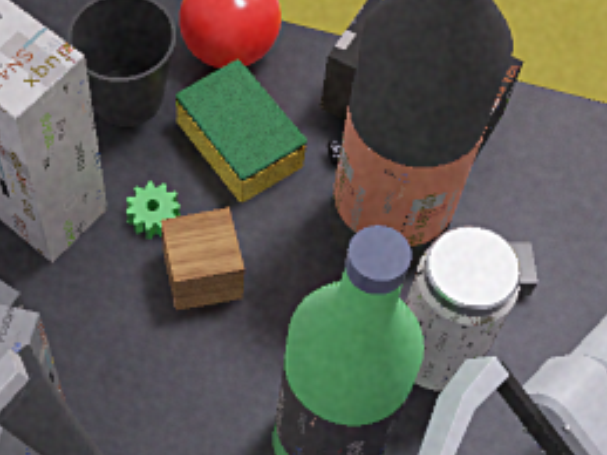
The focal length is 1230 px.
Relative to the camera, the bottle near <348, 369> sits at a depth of 692 millimetres.
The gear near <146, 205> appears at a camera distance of 951 millimetres.
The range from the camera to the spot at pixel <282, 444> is 842 millimetres.
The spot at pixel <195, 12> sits 976 millimetres from the camera.
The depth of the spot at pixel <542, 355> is 933 millimetres.
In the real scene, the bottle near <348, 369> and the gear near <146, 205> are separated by 310 millimetres, point to point.
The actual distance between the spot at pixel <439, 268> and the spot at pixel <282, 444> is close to 161 millimetres.
